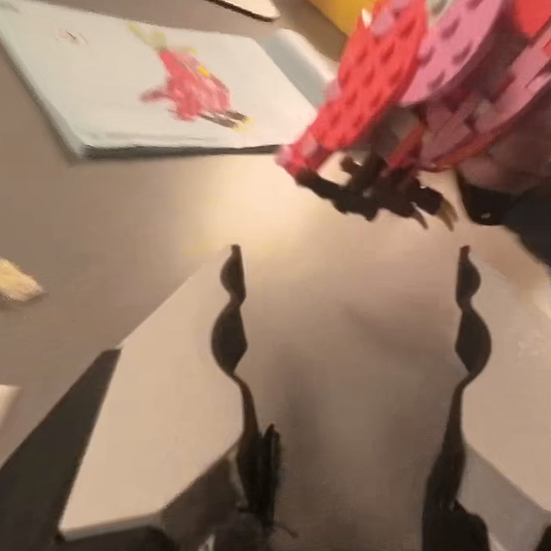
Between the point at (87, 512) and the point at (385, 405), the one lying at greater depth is the point at (385, 405).
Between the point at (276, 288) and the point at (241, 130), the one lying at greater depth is the point at (241, 130).
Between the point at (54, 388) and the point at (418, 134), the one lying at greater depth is the point at (54, 388).
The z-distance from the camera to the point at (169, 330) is 10.1 centimetres.
